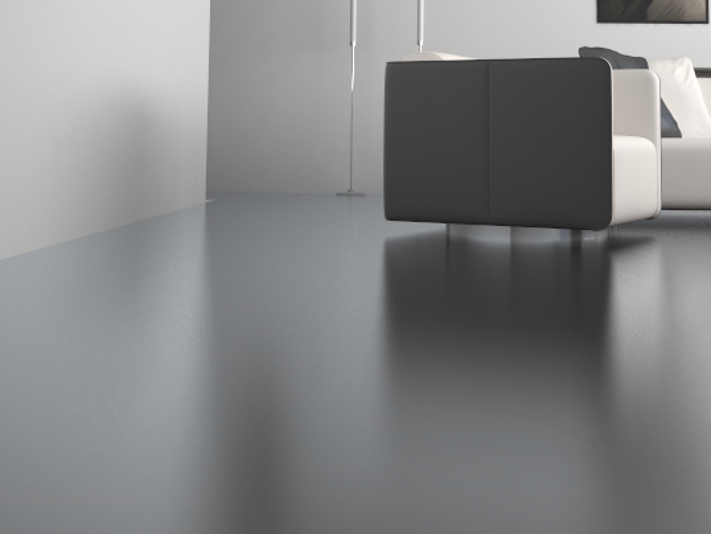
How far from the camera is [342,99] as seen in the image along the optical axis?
7850 millimetres

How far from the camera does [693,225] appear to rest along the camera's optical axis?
5.19 m

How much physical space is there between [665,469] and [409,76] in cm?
324

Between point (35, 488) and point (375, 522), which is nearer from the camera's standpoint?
point (375, 522)

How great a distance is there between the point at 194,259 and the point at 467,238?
4.08 ft

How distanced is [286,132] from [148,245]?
13.4 ft

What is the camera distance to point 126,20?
4621 millimetres

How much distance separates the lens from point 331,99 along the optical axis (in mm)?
7852

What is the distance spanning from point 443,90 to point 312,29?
3638mm

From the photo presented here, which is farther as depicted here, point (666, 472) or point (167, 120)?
point (167, 120)

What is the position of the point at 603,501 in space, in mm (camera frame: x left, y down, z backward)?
(-242, 223, -1204)

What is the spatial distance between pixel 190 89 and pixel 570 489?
5.02 m

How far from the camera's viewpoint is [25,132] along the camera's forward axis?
139 inches

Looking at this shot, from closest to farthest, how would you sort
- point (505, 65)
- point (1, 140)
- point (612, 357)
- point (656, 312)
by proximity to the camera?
point (612, 357) < point (656, 312) < point (1, 140) < point (505, 65)

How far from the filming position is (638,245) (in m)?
4.14

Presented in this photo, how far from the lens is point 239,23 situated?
308 inches

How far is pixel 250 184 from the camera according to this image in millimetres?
7945

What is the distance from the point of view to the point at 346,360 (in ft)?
6.31

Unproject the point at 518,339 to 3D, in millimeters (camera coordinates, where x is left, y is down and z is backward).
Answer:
(-291, 124, -2145)

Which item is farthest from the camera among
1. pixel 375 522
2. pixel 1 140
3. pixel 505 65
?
pixel 505 65

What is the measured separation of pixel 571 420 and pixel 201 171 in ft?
16.5

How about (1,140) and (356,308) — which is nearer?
(356,308)

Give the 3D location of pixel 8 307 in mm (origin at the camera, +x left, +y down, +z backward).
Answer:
(713, 79, -2454)
